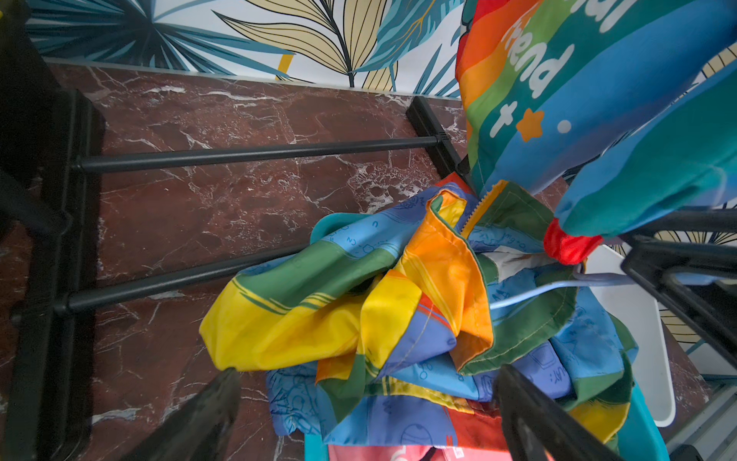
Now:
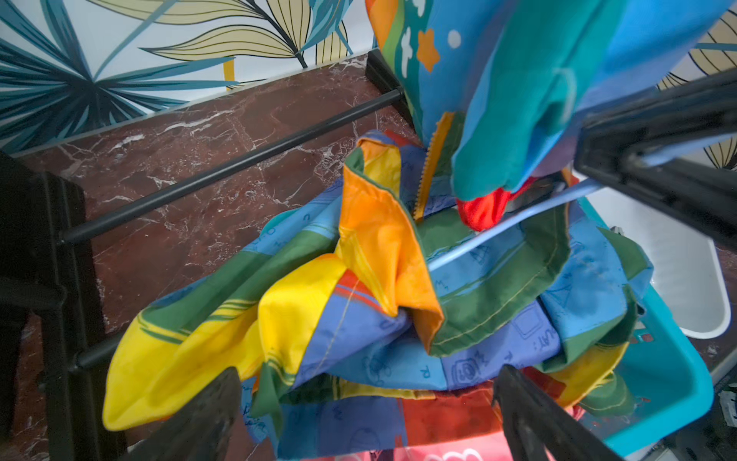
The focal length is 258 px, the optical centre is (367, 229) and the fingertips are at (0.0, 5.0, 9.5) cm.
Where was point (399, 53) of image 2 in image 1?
[495, 117]
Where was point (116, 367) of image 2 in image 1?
[222, 321]
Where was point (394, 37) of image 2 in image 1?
[488, 101]
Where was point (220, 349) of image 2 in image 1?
[306, 330]
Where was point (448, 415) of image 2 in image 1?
[487, 430]
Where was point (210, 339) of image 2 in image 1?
[302, 320]
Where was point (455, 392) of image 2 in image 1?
[489, 412]
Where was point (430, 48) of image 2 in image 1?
[534, 124]
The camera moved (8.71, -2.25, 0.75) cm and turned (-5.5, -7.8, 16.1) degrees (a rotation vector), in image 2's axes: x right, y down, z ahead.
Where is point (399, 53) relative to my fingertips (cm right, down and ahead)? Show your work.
In image 1: (495, 117)
Lens distortion: small
Without the rotation = (495, 117) rotated by (5.5, 7.8, -16.1) degrees = (505, 35)
Shift in x = 505 - 399 = 106 px
Pixels from centre = 505 - 367 = 138 px
Depth = (focal length * move right - pixels from centre * move ahead) / shift = (258 * 8.71 - 138 * 0.75) / 106 = (2247.18 - 103.5) / 106 = 2143.68 / 106 = 20.2 cm
Right of the camera ~ 2.5 cm
Down from the camera ~ -12.8 cm
Offset = (right, down, depth) - fingertips = (2.5, -12.8, 20.2) - (0.0, 5.0, 9.5) = (2.5, -17.8, 10.7) cm
Would closing now pinch that exact spot? no
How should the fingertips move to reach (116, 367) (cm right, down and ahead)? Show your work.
In image 1: (222, 321)
Lens distortion: small
Without the rotation = (222, 321) rotated by (5.5, 7.8, -16.1) degrees = (293, 318)
Shift in x = 293 - 116 = 177 px
Pixels from centre = 293 - 367 = -74 px
Depth = (focal length * move right - pixels from centre * move ahead) / shift = (258 * 8.71 - (-74) * 0.75) / 177 = (2247.18 - (-55.5)) / 177 = 2302.68 / 177 = 13.0 cm
Right of the camera ~ -12.7 cm
Down from the camera ~ 6.5 cm
Offset = (right, down, depth) - fingertips = (-12.7, 6.5, 13.0) - (0.0, 5.0, 9.5) = (-12.7, 1.5, 3.5) cm
Would closing now pinch that exact spot? no
